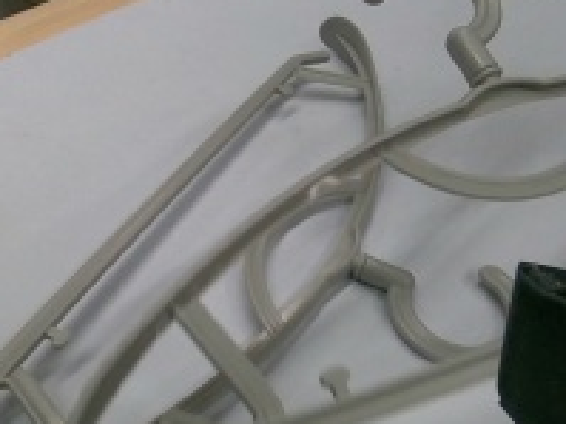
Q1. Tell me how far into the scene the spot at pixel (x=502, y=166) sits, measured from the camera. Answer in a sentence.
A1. From the lens, the spot at pixel (x=502, y=166) is about 38.9 cm away.

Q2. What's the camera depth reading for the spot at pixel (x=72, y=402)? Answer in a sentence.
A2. As far as I can tell, the spot at pixel (x=72, y=402) is 24.3 cm from the camera.

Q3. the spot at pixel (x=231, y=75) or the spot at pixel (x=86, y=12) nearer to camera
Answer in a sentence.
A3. From the camera's viewpoint, the closer of the spot at pixel (x=231, y=75) and the spot at pixel (x=86, y=12) is the spot at pixel (x=231, y=75).

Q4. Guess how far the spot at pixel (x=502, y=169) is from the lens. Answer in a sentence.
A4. The camera sees the spot at pixel (x=502, y=169) at a depth of 38.8 cm.

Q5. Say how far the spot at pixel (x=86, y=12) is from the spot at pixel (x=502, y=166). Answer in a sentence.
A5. The distance of the spot at pixel (x=86, y=12) from the spot at pixel (x=502, y=166) is about 36.6 cm.

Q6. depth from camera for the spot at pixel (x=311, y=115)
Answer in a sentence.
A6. From the lens, the spot at pixel (x=311, y=115) is about 41.7 cm away.

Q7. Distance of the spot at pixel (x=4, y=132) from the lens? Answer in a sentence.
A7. Measured from the camera, the spot at pixel (x=4, y=132) is 37.7 cm away.

